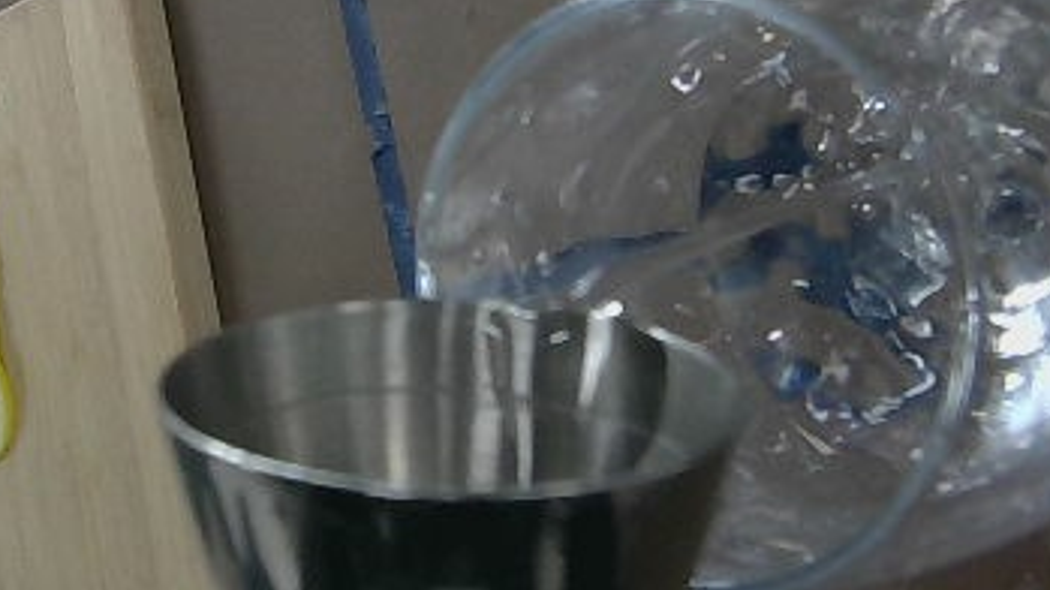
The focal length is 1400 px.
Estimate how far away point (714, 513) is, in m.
0.160
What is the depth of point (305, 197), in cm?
44.5
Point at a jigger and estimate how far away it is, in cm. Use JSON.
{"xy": [452, 501], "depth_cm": 14.8}
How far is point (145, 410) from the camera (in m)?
0.474
